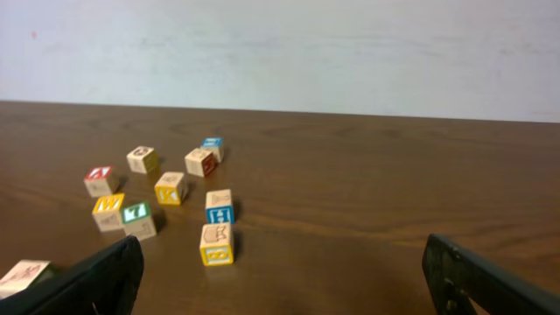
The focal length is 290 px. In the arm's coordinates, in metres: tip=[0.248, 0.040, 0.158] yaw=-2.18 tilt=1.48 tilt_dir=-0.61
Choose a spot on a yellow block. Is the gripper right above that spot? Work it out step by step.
Yellow block: at (108, 206)
Spot straight below the gripper: below the image
Offset right in the image ≈ -0.204 m
Offset up in the image ≈ 0.187 m
Image right, in the arm's axes = (cos(yaw), sin(yaw)) = (cos(-2.18), sin(-2.18)) = (-0.572, -0.820)
Image up, in the arm's axes = (-sin(yaw), cos(yaw)) = (0.820, -0.572)
Move = offset right × image right + offset up × image up = -0.204 × (-0.572, -0.820) + 0.187 × (0.820, -0.572) = (0.270, 0.060) m
Goal = tip + move = (0.248, 0.040) + (0.270, 0.060) = (0.518, 0.100) m
Distance to move = √(0.270² + 0.060²) = 0.277 m
Lined up (within 0.02 m)? 0.277 ≥ 0.02, so no
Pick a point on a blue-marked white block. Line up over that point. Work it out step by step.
Blue-marked white block: at (220, 207)
Spot straight below the gripper: below the image
Offset right in the image ≈ -0.073 m
Offset up in the image ≈ 0.185 m
Image right, in the arm's axes = (cos(yaw), sin(yaw)) = (cos(-2.18), sin(-2.18)) = (-0.572, -0.820)
Image up, in the arm's axes = (-sin(yaw), cos(yaw)) = (0.820, -0.572)
Move = offset right × image right + offset up × image up = -0.073 × (-0.572, -0.820) + 0.185 × (0.820, -0.572) = (0.193, -0.046) m
Goal = tip + move = (0.248, 0.040) + (0.193, -0.046) = (0.441, -0.006) m
Distance to move = √(0.193² + (-0.046)²) = 0.198 m
Lined up to begin with (within 0.02 m)? 0.198 ≥ 0.02, so no
